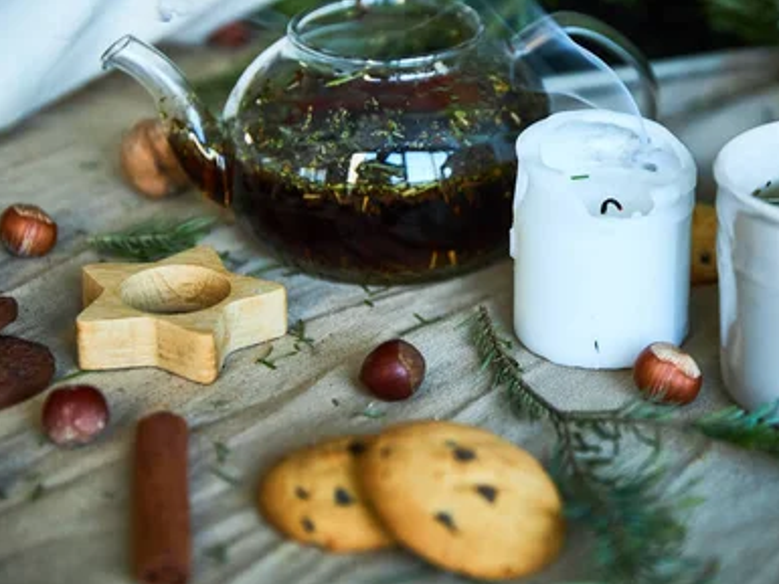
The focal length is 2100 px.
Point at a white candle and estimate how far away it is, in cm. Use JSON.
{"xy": [601, 237], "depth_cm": 66.7}
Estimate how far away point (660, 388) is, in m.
0.668
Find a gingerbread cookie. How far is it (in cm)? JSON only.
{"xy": [464, 500], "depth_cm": 58.8}
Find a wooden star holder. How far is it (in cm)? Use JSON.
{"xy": [175, 314], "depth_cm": 70.2}
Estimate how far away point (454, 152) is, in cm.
71.3
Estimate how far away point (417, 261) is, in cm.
73.2
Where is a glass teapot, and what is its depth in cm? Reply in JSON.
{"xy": [371, 134], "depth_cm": 70.5}
